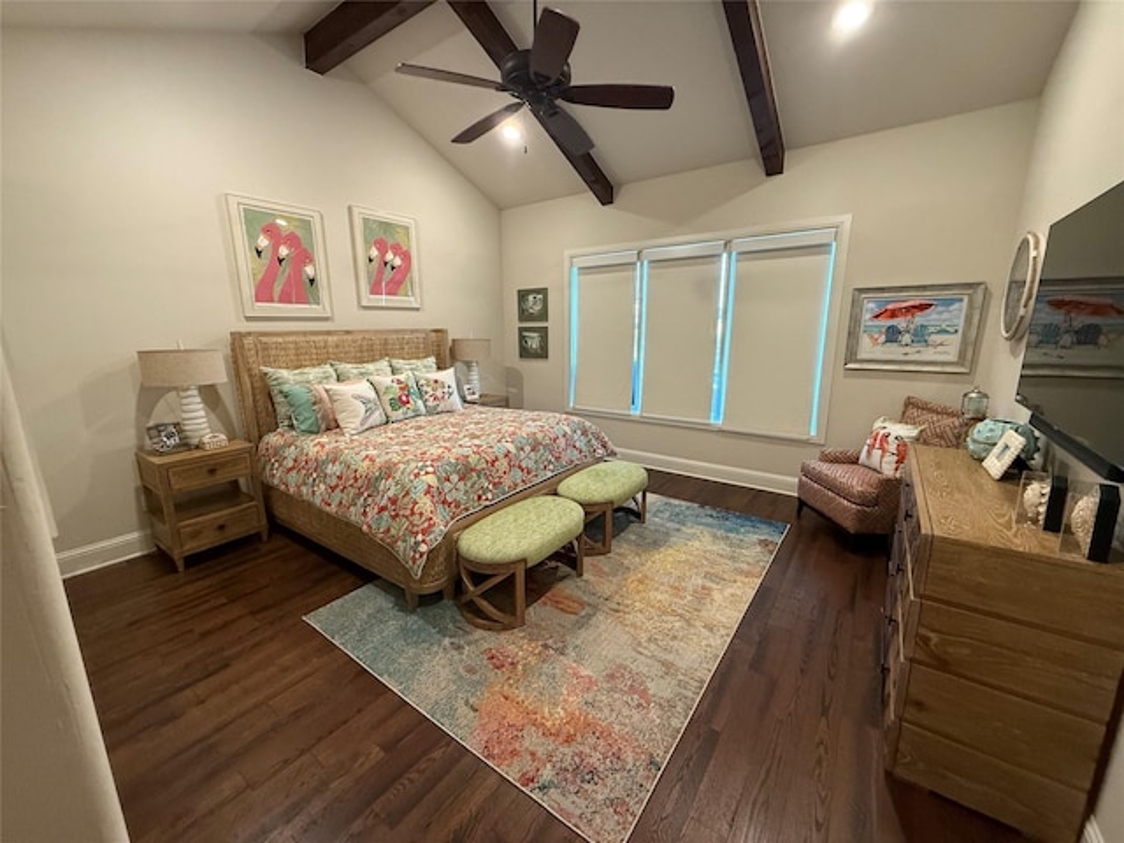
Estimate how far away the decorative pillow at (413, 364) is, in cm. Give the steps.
Edges: (390, 367), (437, 364)
Real size ~ 39.4 cm
Size in the image = sqrt((437 - 390)**2 + (367 - 364)**2) = 47 px
Focal length ~ 460 px
Depth = focal length * real size / size in the image = 460 * 39.4 / 47 = 385.6 cm
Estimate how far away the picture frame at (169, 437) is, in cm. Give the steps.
Edges: (146, 442), (187, 442)
Real size ~ 24.8 cm
Size in the image = 187 - 146 = 41 px
Depth = focal length * real size / size in the image = 460 * 24.8 / 41 = 278.2 cm
